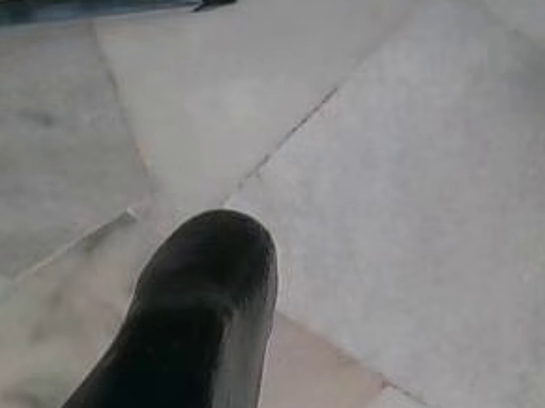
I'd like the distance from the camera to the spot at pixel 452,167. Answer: 59.4 cm from the camera.
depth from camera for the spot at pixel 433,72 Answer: I'd estimate 58.8 cm.
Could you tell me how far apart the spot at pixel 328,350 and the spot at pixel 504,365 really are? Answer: About 15.3 cm, straight-line.
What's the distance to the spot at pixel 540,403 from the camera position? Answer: I'd estimate 59.9 cm.
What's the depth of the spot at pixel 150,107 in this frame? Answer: It's roughly 66.5 cm from the lens.
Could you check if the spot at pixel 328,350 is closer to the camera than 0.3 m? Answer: No.
